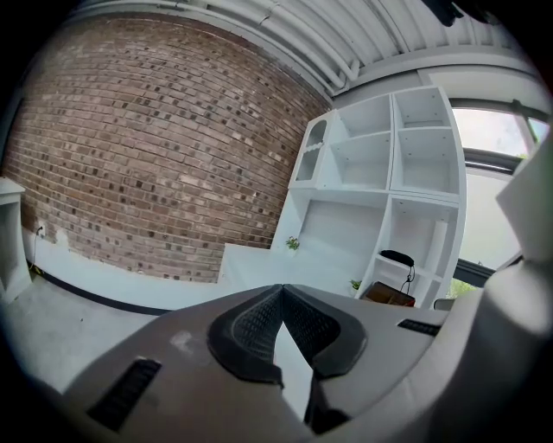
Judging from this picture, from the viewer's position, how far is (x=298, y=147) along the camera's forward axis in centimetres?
109.8

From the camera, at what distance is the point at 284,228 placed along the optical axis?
1023mm

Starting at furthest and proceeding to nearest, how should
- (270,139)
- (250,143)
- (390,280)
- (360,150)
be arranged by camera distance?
(270,139) → (250,143) → (360,150) → (390,280)

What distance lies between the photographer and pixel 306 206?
1100 mm

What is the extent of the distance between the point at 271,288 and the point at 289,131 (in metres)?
1.251

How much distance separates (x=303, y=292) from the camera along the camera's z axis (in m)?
0.090

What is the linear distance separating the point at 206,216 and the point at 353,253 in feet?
3.311

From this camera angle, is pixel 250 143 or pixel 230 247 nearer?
pixel 230 247

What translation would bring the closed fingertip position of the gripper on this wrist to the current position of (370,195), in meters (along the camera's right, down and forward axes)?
(0.414, -0.172, 0.421)

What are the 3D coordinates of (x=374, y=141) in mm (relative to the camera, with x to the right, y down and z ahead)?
(497, -418, 529)

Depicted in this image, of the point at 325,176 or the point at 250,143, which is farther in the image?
the point at 250,143

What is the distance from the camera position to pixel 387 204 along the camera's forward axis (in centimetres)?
42.0

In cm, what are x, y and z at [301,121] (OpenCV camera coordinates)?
(20.6, -94.6, 105.3)

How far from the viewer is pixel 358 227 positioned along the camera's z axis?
77.4 cm

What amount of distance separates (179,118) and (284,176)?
895 mm

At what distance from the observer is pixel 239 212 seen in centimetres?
95.2

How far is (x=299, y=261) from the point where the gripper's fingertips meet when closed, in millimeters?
877

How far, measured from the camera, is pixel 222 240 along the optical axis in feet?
3.024

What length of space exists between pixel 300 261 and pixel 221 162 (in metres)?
0.903

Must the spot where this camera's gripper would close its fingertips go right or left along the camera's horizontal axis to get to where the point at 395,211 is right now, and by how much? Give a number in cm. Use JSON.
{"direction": "right", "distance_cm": 49.7}

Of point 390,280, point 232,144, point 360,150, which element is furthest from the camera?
point 232,144

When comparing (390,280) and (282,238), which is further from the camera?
(282,238)

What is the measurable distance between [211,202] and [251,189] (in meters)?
0.311

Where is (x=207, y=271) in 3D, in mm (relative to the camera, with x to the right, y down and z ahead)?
(-551, 385, 901)

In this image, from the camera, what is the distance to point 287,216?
101.4 cm

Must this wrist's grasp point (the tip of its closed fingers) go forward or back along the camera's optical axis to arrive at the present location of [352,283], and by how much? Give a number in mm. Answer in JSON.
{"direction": "forward", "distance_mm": 470}

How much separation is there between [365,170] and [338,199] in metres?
0.273
